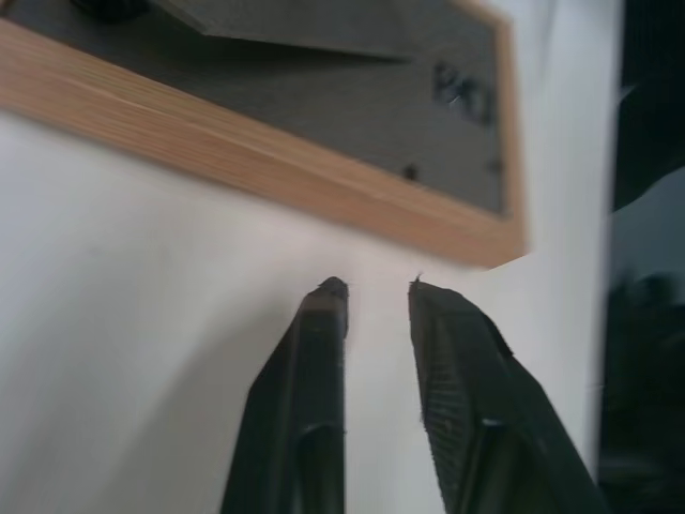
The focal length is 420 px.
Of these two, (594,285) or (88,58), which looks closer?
(88,58)

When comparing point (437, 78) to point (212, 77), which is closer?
point (212, 77)

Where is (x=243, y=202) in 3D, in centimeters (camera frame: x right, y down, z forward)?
(-3.1, -1.8, 13.3)

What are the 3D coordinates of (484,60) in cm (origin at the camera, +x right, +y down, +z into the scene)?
(5.8, -8.1, 17.2)

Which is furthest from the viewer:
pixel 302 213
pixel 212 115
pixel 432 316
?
pixel 302 213

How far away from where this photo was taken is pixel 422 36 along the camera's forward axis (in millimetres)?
156

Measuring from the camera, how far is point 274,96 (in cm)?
11.5

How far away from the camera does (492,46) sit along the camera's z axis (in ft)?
0.584

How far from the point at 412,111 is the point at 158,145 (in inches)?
3.13

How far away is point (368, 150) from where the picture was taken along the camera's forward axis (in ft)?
0.409

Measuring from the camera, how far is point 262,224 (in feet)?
0.439

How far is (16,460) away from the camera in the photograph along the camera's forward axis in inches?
3.67

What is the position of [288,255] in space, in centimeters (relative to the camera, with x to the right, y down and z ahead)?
(-1.7, -0.1, 13.4)

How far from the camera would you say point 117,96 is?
0.098m

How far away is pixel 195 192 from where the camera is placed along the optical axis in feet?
0.418

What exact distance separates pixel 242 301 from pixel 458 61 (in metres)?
0.123

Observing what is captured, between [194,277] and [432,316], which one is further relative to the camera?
[194,277]

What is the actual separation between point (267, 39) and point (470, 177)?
0.258 ft

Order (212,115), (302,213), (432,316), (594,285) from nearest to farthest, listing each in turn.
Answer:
(432,316) → (212,115) → (302,213) → (594,285)

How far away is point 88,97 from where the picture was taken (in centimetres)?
10.0

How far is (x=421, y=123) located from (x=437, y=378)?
93mm

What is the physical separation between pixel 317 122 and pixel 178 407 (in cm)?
8.5
